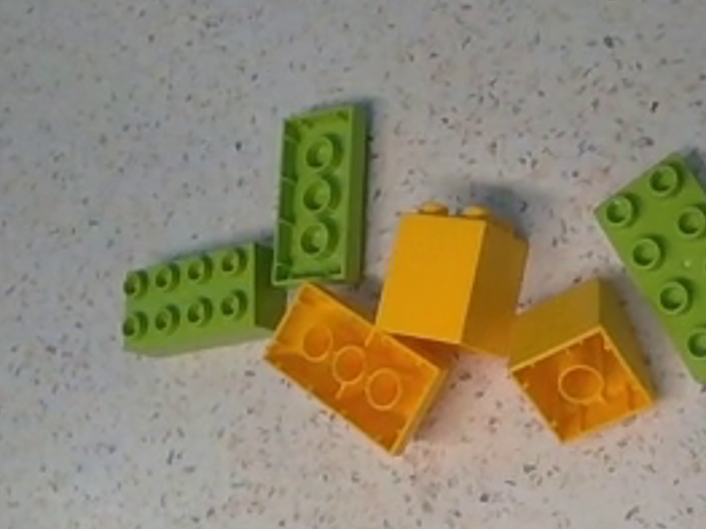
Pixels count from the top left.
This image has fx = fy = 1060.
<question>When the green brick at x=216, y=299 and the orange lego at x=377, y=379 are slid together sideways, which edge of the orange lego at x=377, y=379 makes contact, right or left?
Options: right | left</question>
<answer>left</answer>
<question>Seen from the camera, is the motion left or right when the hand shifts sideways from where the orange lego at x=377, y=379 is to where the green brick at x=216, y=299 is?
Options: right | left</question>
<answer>left</answer>
